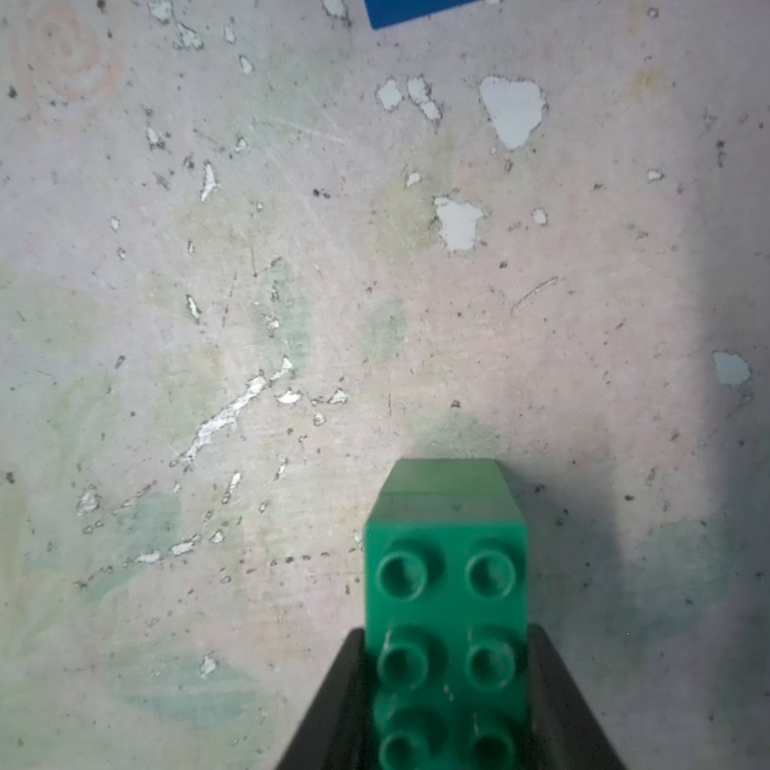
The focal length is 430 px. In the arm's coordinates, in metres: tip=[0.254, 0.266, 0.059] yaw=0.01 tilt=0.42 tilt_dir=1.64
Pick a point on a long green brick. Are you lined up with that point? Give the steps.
Long green brick: at (447, 573)
Spot straight below the gripper: (438, 644)
Error right in the image ≈ 0.002 m
Error up in the image ≈ 0.021 m
Image right, in the arm's axes = (cos(yaw), sin(yaw)) = (cos(0.01), sin(0.01)) = (1.000, 0.010)
Image up, in the arm's axes = (-sin(yaw), cos(yaw)) = (-0.010, 1.000)
Move = error right × image right + error up × image up = 0.002 × (1.000, 0.010) + 0.021 × (-0.010, 1.000) = (0.002, 0.021) m
Goal = tip + move = (0.254, 0.266) + (0.002, 0.021) = (0.256, 0.287) m
Length of the move = √(0.002² + 0.021²) = 0.021 m
Lined up (within 0.02 m)? 0.021 ≥ 0.02, so no
